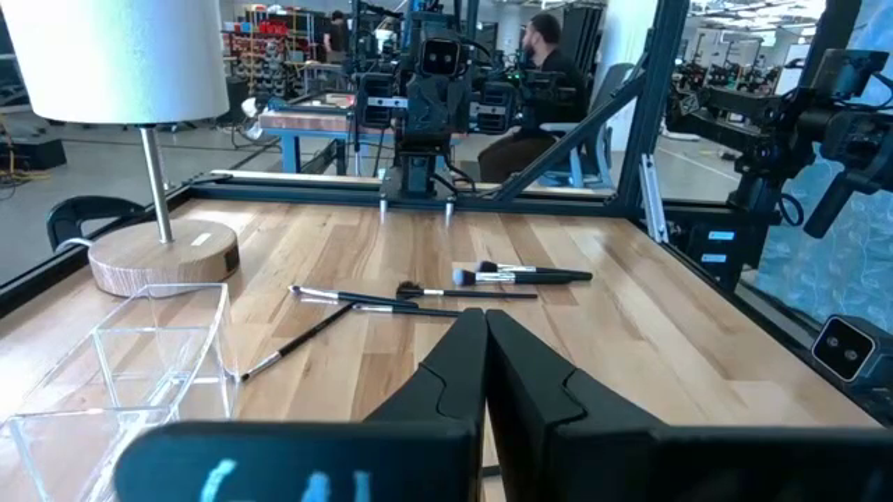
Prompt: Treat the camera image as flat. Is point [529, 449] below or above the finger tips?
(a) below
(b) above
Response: (a) below

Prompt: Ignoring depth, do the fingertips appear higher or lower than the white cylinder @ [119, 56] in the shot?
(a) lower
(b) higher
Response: (a) lower

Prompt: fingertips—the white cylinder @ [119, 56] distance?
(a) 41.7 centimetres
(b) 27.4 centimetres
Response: (a) 41.7 centimetres

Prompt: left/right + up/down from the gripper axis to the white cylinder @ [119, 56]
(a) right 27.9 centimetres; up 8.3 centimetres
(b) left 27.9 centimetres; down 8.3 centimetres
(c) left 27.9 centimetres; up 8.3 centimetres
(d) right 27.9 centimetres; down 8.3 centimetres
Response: (c) left 27.9 centimetres; up 8.3 centimetres

